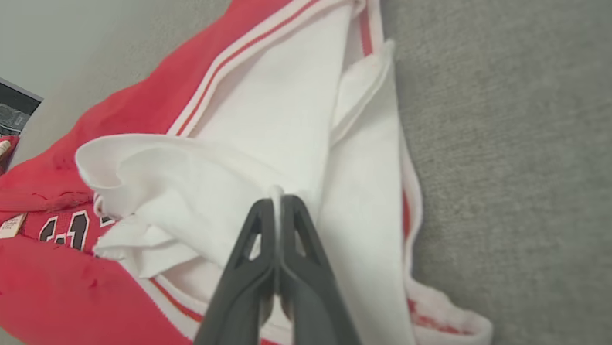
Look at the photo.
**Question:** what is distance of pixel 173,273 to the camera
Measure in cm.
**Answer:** The distance from the camera to pixel 173,273 is 13.4 centimeters.

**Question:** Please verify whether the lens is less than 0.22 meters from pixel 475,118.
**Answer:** yep

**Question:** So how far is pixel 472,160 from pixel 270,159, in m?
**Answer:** The estimated distance from pixel 270,159 to pixel 472,160 is 0.057 meters.

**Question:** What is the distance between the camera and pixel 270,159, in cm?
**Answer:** Seen from the camera, pixel 270,159 lies at a depth of 11.8 centimeters.

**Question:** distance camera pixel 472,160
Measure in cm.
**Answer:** Along the camera's viewing axis, pixel 472,160 is 10.6 centimeters out.

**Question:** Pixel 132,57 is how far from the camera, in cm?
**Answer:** The camera sees pixel 132,57 at a depth of 33.2 centimeters.

